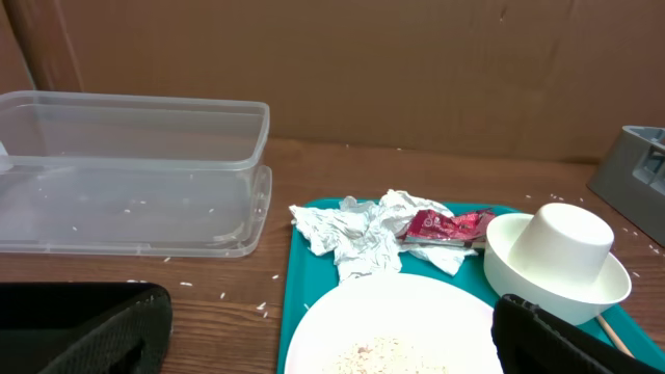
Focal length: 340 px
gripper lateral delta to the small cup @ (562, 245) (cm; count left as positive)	-19
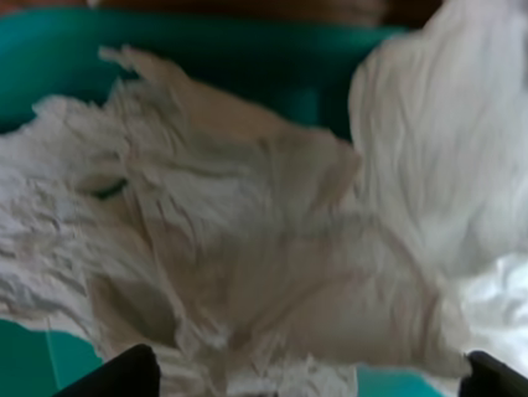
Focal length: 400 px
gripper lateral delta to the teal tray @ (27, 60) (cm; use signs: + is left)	6
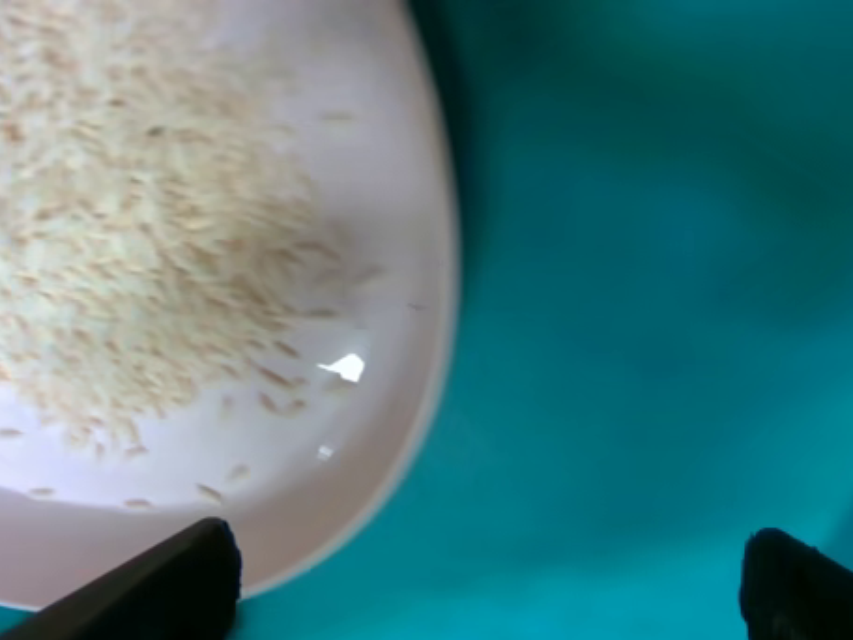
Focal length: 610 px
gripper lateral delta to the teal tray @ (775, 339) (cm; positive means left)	-6
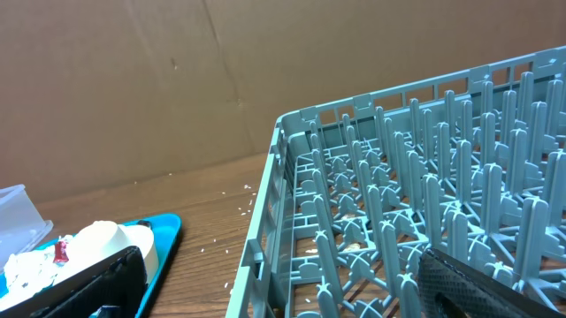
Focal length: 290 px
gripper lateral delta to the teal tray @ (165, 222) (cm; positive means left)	19
